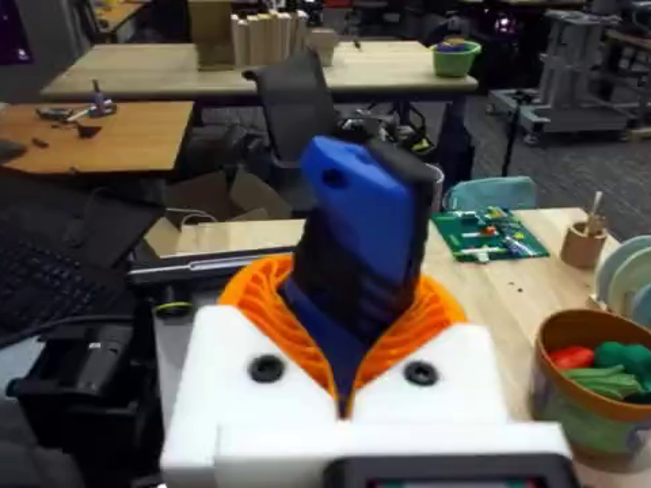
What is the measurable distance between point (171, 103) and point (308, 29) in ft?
3.02

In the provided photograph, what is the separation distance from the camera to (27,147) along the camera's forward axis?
1.46 m

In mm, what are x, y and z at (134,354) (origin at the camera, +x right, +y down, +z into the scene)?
(-134, 78, 350)

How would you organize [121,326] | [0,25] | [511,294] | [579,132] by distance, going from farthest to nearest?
1. [579,132]
2. [0,25]
3. [511,294]
4. [121,326]

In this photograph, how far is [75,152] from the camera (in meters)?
1.43

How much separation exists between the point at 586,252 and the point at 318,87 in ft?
4.32

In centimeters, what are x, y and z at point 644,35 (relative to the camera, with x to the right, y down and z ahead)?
(233.3, -152.4, 358.5)

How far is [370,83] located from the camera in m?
2.21

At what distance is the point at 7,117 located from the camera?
1668mm

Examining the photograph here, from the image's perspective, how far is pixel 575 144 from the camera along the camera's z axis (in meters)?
3.78

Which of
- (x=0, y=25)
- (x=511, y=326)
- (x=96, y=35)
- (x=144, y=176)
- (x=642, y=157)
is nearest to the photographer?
(x=511, y=326)

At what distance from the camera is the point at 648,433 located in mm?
478

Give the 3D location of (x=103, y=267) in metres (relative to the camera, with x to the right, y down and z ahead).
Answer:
(-0.330, 0.035, 0.742)

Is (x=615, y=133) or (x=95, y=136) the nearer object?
(x=95, y=136)

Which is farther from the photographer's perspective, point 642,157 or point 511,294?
point 642,157

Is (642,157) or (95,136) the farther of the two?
(642,157)

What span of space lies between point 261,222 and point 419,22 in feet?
14.42

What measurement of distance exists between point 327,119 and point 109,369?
1616 millimetres

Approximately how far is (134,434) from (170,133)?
1372 mm

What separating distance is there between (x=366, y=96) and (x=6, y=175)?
158.5cm

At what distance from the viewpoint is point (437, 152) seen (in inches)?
99.14

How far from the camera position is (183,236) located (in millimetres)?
866

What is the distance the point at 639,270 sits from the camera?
639 millimetres
